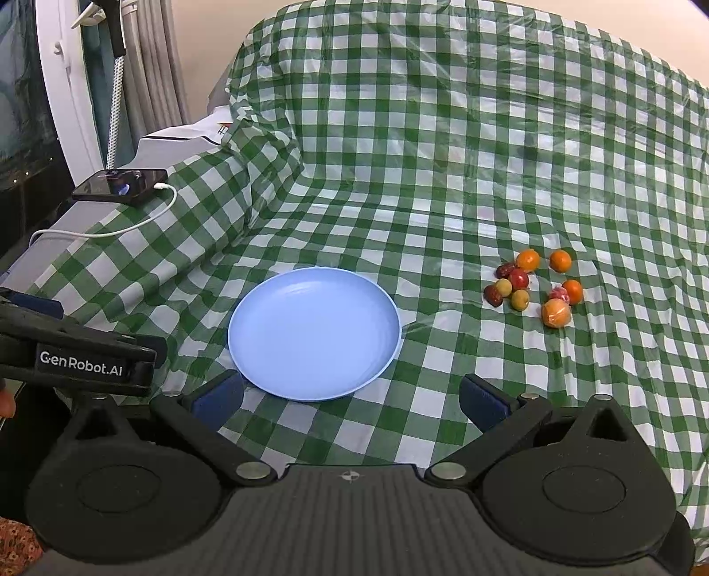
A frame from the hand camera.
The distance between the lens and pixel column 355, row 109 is 58.3cm.
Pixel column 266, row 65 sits 57.0cm from the camera.
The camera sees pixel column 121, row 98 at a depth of 53.7cm.
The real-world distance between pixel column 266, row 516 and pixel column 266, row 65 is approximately 76.8cm.
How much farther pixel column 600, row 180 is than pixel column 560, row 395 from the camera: 18.8cm.
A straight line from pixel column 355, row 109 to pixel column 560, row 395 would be 60.0cm long.
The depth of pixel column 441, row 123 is 55.9cm.
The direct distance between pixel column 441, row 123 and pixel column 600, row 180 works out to 34.5cm.
